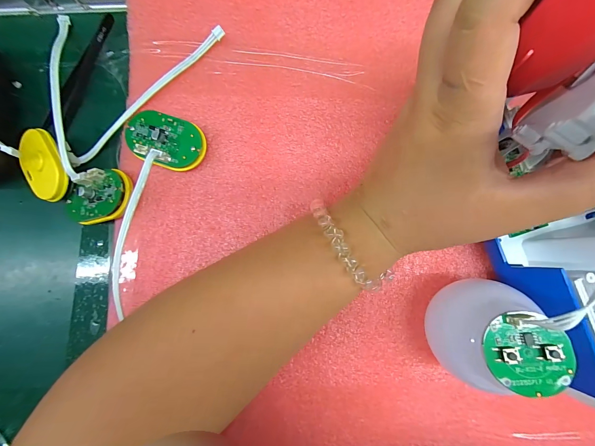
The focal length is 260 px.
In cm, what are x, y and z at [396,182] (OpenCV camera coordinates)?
(4.7, -1.9, 12.3)

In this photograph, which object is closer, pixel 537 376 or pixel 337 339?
pixel 537 376

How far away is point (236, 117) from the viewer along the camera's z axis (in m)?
0.194

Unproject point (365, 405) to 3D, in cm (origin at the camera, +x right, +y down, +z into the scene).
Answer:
(4.7, 12.5, 17.8)

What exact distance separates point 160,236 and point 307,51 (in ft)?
0.579

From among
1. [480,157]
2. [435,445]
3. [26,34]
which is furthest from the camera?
[26,34]

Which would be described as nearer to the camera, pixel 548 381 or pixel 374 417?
pixel 548 381

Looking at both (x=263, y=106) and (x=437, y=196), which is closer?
(x=437, y=196)

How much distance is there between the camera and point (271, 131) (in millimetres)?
194

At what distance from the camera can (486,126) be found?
9.7 cm

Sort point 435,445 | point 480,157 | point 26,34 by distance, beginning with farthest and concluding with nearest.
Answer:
point 26,34
point 435,445
point 480,157

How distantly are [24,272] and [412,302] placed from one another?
0.937ft

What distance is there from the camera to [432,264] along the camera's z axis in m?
0.187

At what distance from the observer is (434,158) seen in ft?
0.355

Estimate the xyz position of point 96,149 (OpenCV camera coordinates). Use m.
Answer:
(-0.148, -0.054, 0.191)

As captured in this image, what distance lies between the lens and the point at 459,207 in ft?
0.357

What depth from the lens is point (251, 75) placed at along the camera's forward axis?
0.198 metres

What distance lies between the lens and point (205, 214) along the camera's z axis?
0.614 feet

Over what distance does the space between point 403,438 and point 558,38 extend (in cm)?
22.4

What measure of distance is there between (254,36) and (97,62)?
0.407ft

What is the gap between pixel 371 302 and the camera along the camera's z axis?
0.602 feet

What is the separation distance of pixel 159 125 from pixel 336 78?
133 millimetres

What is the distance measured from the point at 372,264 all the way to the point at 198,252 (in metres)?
0.120
